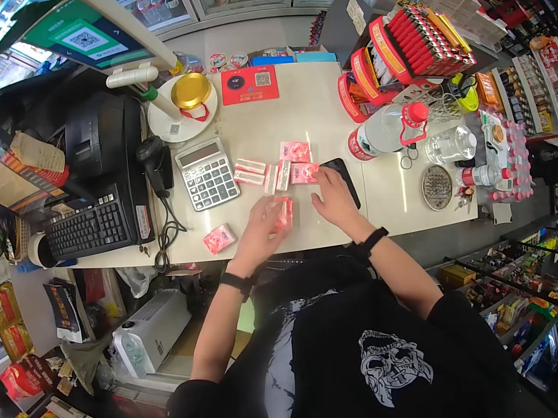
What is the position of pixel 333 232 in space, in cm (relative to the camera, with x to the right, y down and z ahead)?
(14.6, 6.2, 61.2)

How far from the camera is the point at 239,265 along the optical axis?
0.457 m

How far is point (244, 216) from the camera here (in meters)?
0.614

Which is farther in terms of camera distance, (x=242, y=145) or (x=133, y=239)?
(x=242, y=145)

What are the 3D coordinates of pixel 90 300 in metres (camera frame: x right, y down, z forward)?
(-0.893, 0.430, 0.766)

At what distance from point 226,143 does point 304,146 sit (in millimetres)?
212

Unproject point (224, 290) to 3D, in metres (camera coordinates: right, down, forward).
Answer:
(-0.106, 0.158, 0.421)

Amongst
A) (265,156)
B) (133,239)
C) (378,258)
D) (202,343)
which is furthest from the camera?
(265,156)

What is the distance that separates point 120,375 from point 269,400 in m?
0.823

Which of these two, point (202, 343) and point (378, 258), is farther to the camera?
point (378, 258)

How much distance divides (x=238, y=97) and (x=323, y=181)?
13.71 inches

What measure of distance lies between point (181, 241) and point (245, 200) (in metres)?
0.218

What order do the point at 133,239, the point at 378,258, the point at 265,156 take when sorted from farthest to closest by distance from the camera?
the point at 265,156
the point at 133,239
the point at 378,258

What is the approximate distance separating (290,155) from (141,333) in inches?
32.57

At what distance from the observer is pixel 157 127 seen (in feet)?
1.891

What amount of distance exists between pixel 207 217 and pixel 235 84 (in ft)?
1.289

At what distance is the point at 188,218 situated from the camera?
0.608 meters

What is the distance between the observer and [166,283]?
1.364 metres

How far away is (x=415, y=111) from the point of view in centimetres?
29.2

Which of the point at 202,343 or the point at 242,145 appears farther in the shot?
the point at 242,145

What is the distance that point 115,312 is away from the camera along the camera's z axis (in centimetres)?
90.2

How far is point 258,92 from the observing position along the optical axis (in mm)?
607

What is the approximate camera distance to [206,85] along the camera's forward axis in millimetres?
564
